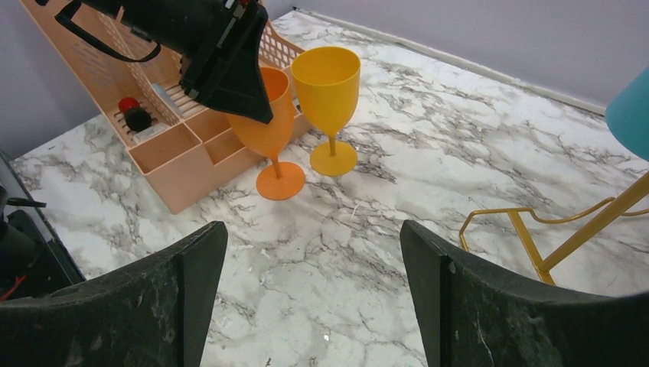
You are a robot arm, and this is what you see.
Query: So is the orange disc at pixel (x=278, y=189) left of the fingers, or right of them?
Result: left
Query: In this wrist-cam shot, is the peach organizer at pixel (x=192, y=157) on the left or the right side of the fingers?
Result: left
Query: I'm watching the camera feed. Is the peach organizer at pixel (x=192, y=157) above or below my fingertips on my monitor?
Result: above
